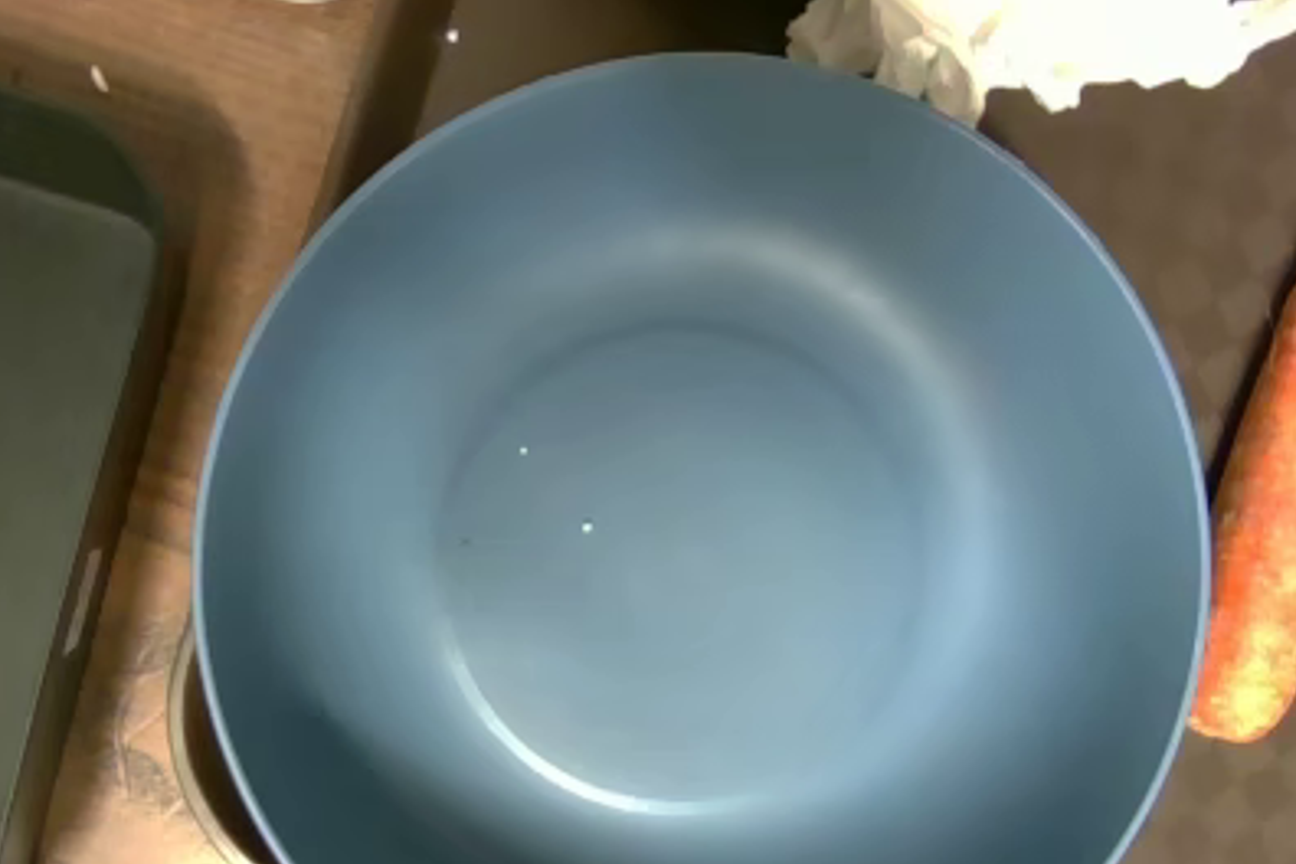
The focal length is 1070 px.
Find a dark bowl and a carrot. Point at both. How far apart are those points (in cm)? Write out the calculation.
Dark bowl: at (702, 518), depth: about 25.2 cm
Carrot: at (1284, 479), depth: about 24.4 cm
Offset in the image plane: about 13.5 cm
Depth offset = 25.2 - 24.4 = 0.8 cm
Total distance = sqrt(offset in the image plane^2 + depth offset^2) = sqrt(13.5^2 + 0.8^2) = 13.5 cm
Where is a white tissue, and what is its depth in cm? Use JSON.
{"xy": [950, 44], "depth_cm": 23.4}
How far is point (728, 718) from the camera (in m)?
0.254
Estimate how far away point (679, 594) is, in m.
0.252
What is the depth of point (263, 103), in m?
0.242
